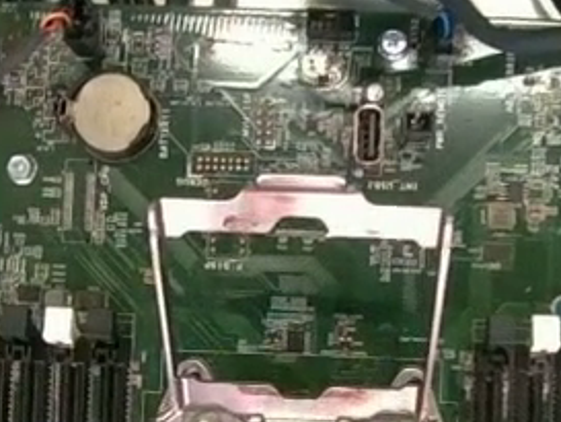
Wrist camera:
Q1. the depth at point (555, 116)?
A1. 0.210 m

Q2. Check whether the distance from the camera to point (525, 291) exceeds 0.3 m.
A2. Nope

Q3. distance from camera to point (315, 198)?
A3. 0.162 m

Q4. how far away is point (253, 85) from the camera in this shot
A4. 0.216 m

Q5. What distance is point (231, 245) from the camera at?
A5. 0.210 m

